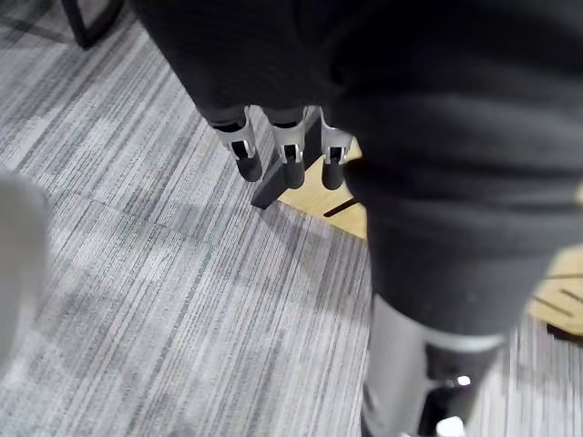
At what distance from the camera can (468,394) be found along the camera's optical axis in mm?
79

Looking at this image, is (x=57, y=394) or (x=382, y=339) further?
(x=57, y=394)

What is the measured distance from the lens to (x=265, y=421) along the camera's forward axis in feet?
1.677

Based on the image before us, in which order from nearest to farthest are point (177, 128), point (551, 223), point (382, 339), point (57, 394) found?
point (551, 223) < point (382, 339) < point (57, 394) < point (177, 128)

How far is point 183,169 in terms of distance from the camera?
59.0cm

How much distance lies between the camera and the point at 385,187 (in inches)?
2.48

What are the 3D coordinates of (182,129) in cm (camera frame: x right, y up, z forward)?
(-26.1, 21.8, 61.8)

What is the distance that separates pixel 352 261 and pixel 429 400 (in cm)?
59.7

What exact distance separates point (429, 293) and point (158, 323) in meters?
0.534

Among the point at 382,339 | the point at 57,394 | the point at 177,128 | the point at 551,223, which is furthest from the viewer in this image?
the point at 177,128

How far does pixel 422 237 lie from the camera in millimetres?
63

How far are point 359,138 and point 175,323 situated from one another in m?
0.536

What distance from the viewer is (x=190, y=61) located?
66 mm

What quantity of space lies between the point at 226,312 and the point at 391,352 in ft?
1.648

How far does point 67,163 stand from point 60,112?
117mm

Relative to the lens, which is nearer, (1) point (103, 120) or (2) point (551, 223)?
(2) point (551, 223)

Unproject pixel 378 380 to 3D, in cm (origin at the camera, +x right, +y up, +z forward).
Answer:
(2.6, -5.0, 9.0)

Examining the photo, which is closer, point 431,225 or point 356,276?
point 431,225

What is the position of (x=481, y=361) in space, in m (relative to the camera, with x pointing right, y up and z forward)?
(0.049, -0.036, 0.074)

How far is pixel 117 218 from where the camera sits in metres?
0.522

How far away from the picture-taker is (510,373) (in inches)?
28.90

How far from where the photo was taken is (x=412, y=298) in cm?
7.2

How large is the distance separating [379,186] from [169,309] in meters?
0.535
